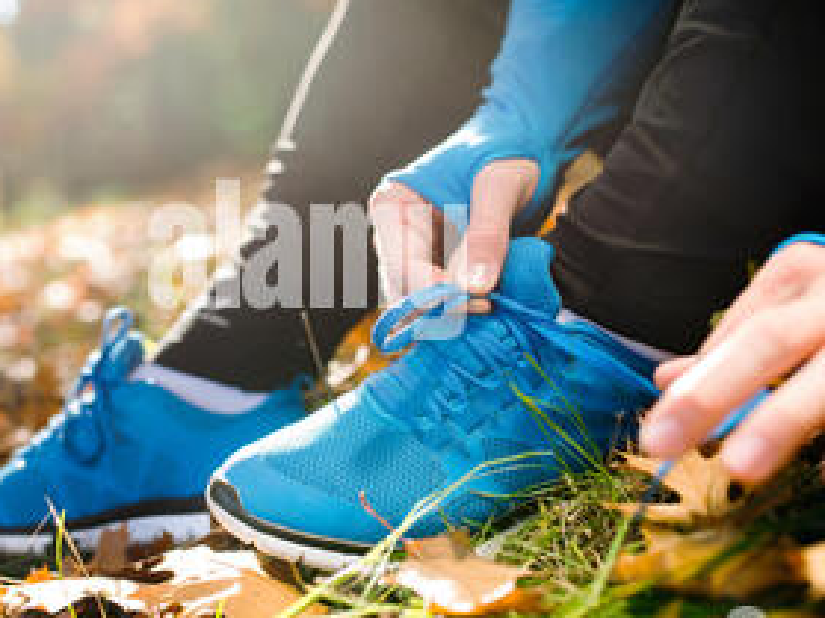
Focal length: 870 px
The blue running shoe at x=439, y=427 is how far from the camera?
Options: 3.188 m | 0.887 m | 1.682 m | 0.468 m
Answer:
0.468 m
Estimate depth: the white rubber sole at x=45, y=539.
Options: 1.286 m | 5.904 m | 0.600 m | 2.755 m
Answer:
0.600 m
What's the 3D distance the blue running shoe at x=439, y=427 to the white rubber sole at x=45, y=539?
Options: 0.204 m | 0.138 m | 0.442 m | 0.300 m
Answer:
0.300 m
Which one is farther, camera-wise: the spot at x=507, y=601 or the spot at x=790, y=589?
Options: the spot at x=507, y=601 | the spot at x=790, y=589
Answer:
the spot at x=507, y=601
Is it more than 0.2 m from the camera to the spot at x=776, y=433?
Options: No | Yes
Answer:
Yes
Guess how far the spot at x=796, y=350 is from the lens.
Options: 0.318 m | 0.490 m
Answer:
0.318 m
